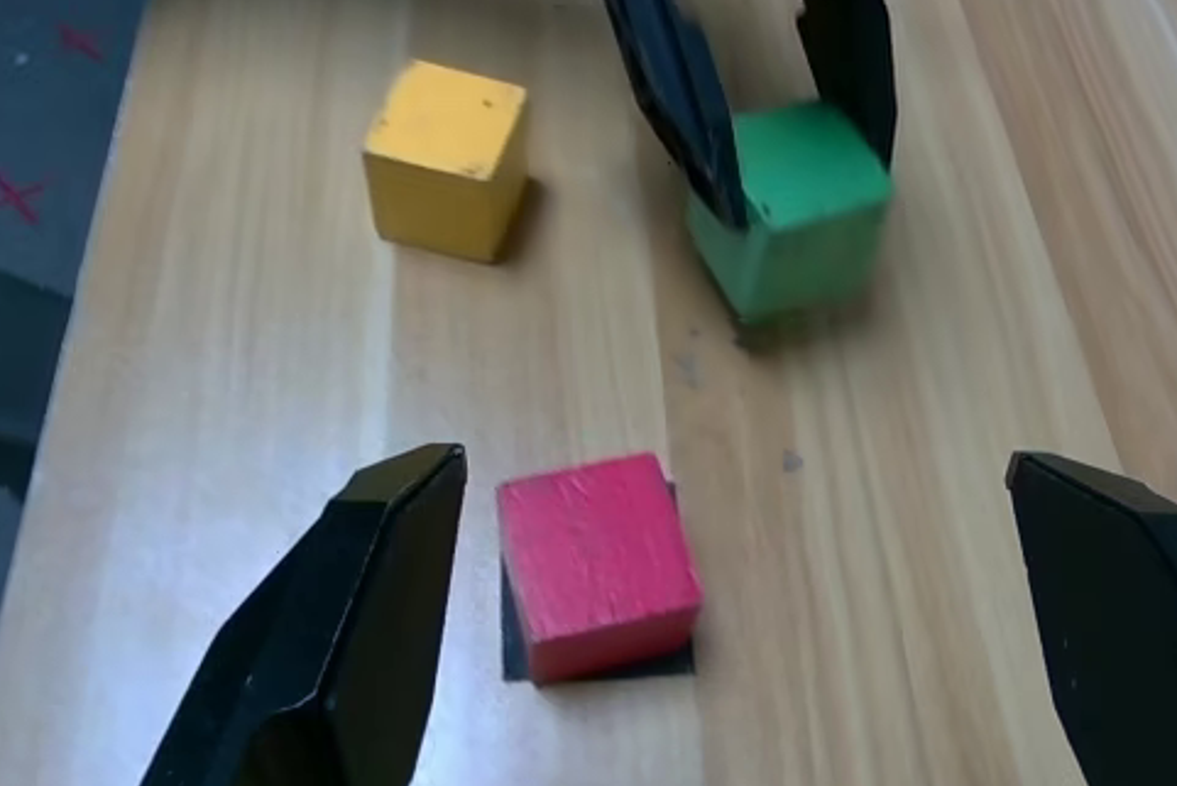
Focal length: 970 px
**please estimate depth for the red block @ (x=595, y=561)
(A) 42 centimetres
(B) 22 centimetres**
(B) 22 centimetres

**Can the hand, opened 6.6 centimetres, get around the red block @ (x=595, y=561)?
(A) No
(B) Yes**
(B) Yes

